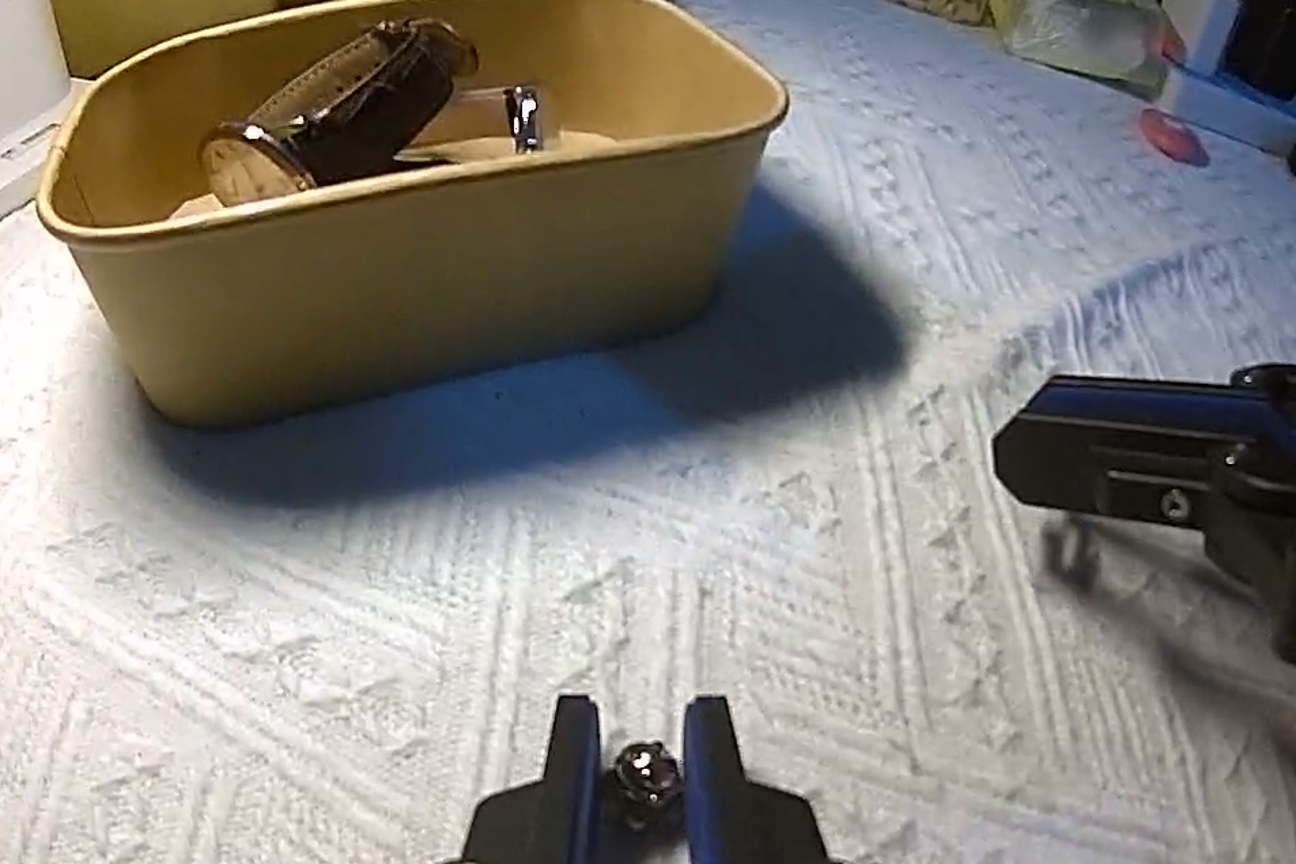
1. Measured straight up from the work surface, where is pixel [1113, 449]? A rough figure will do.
40 millimeters.
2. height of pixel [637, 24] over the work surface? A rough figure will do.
45 millimeters.
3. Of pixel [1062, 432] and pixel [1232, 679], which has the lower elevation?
Pixel [1232, 679].
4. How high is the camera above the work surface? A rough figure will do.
128 millimeters.
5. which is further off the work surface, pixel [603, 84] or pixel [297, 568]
Pixel [603, 84].
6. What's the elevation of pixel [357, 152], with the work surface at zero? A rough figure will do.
34 millimeters.
